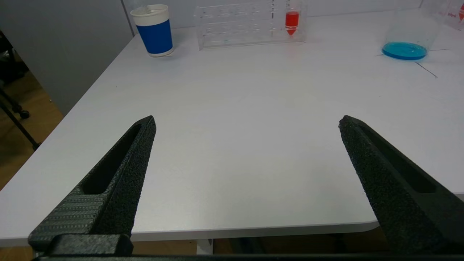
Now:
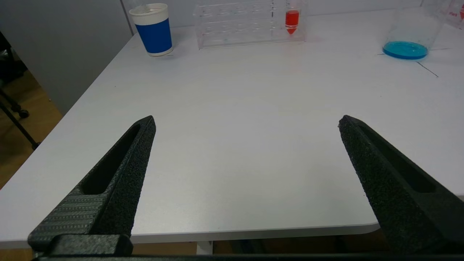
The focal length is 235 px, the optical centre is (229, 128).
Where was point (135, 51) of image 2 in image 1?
[136, 52]
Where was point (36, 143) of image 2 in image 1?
[37, 143]
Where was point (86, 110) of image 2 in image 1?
[87, 110]
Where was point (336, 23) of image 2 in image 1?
[336, 24]
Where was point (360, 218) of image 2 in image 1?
[359, 216]
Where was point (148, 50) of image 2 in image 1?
[148, 51]
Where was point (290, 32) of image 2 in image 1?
[290, 33]
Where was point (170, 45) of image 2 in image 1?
[171, 46]
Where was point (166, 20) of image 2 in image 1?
[167, 21]
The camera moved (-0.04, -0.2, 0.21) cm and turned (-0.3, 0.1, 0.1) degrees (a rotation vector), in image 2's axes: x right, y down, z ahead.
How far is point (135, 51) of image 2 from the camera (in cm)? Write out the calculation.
Same point in image 1: (136, 52)
Lens distortion: small
With the camera's turn undone = (136, 52) rotated by (0.3, -0.1, -0.1) degrees = (135, 51)
Disparity in x = 135 - 135 = 0 px, too small to triangulate
Depth ≈ 56.9 cm
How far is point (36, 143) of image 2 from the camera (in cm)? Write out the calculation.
Same point in image 1: (37, 143)
Lens distortion: small
With the camera's turn undone = (37, 143) rotated by (0.3, -0.1, -0.1) degrees = (36, 142)
Disparity in y = 142 - 143 = -1 px, too small to triangulate
Depth ≈ 164.8 cm
